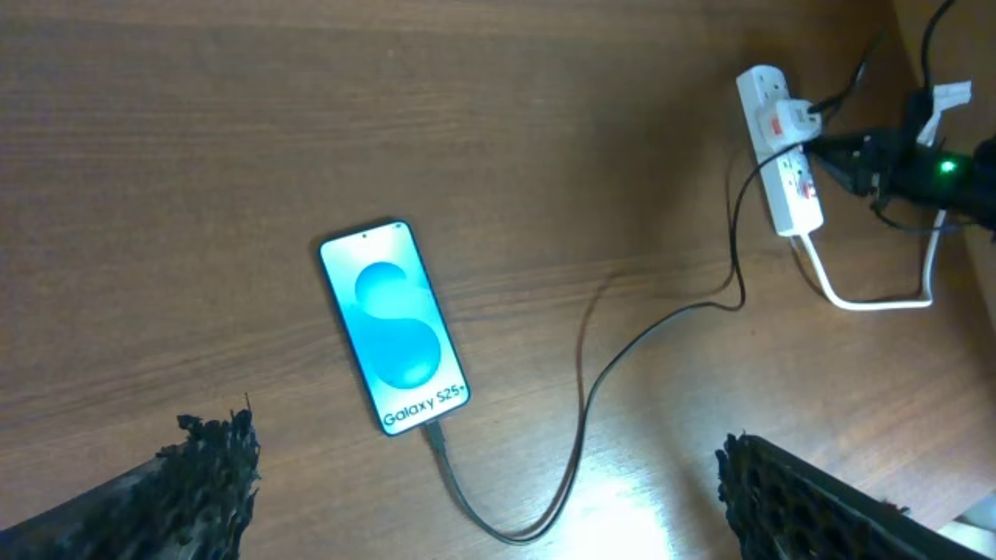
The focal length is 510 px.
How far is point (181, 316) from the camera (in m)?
0.348
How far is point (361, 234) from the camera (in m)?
0.399
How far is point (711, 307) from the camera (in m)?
0.544
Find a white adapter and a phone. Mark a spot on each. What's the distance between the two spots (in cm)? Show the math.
White adapter: at (780, 119), depth: about 56.3 cm
Phone: at (371, 259), depth: about 39.8 cm
Offset across the image: about 44.8 cm
Depth offset = 56.3 - 39.8 = 16.5 cm
Straight-line distance = sqrt(offset across the image^2 + depth offset^2) = sqrt(44.8^2 + 16.5^2) = 47.7 cm
